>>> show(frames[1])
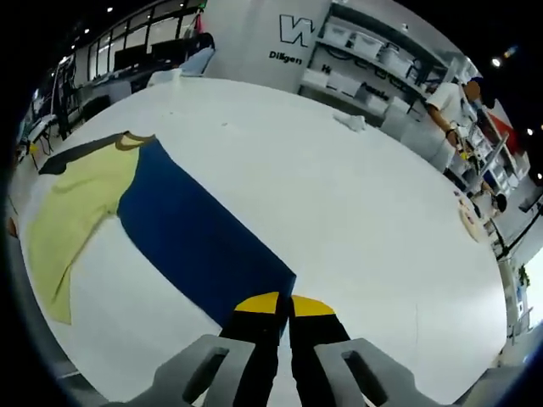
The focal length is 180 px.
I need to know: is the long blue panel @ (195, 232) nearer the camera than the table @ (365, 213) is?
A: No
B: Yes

B: Yes

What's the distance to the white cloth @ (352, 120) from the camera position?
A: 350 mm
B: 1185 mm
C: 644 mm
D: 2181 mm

C: 644 mm

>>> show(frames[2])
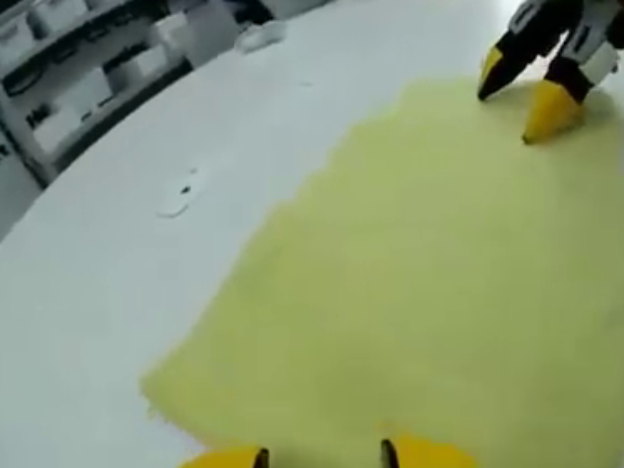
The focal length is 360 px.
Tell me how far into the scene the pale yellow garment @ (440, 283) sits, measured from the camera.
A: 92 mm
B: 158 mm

B: 158 mm

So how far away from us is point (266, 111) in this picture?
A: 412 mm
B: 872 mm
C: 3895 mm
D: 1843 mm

A: 412 mm

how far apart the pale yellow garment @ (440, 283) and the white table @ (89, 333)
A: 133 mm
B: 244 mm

B: 244 mm

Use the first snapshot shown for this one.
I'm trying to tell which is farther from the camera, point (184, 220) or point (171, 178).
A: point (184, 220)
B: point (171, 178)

B: point (171, 178)

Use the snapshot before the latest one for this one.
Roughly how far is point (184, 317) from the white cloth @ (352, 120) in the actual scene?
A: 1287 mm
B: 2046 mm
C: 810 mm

C: 810 mm

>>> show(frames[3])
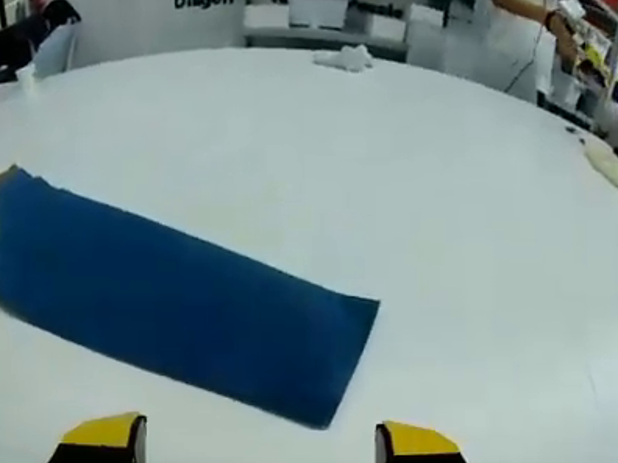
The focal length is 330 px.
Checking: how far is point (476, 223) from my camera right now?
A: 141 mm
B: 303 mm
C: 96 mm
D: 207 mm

B: 303 mm

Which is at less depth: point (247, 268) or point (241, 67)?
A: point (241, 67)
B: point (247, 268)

B: point (247, 268)

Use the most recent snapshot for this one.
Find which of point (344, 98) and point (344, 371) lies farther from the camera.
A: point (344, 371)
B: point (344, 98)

B: point (344, 98)

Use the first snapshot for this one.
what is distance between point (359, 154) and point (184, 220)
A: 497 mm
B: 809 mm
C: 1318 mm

A: 497 mm

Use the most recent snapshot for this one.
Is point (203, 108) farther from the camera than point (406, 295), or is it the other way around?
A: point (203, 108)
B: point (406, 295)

A: point (203, 108)

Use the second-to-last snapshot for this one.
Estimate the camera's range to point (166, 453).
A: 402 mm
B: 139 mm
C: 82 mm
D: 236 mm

B: 139 mm

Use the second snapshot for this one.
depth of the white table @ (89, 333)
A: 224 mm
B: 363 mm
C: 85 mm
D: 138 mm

A: 224 mm

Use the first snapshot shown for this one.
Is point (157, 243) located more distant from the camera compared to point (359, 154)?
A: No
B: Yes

A: No

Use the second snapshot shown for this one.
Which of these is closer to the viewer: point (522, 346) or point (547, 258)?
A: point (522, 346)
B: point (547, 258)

A: point (522, 346)

